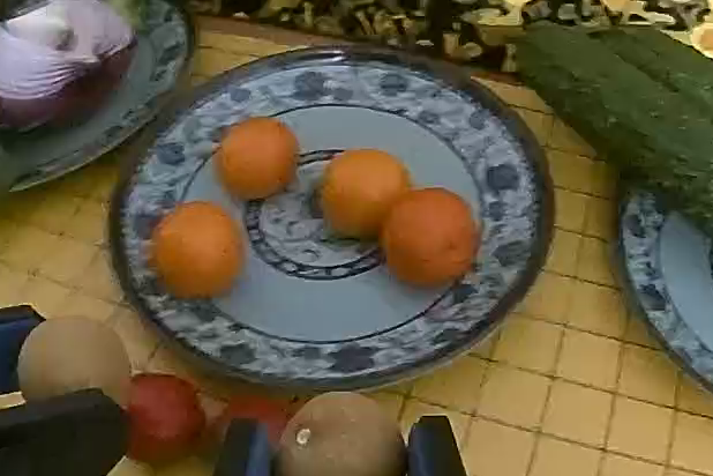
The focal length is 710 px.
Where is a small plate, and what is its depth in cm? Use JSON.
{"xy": [313, 311], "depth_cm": 26.0}
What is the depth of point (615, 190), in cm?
29.1
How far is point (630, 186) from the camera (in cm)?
27.5
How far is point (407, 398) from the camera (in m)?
0.24
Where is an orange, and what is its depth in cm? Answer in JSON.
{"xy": [428, 238], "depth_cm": 24.2}
